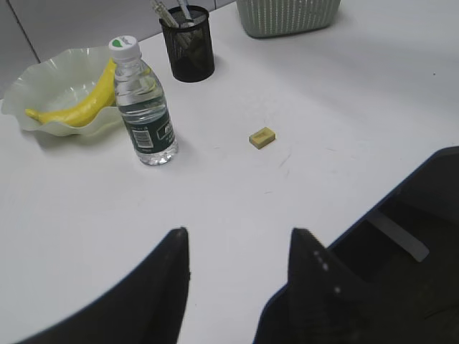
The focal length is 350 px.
Estimate the bottle's real width, not how big it looks in the image. [metres] Leave out the unit. 0.058
How long is it, the bottle, in metres? Leave out the unit. 0.170
Distance, the bottle at column 145, row 107 to the eraser at column 261, row 136, in metres? Leave out the unit. 0.166
Find the depth of the eraser. [metres] Leave out the unit. 0.494
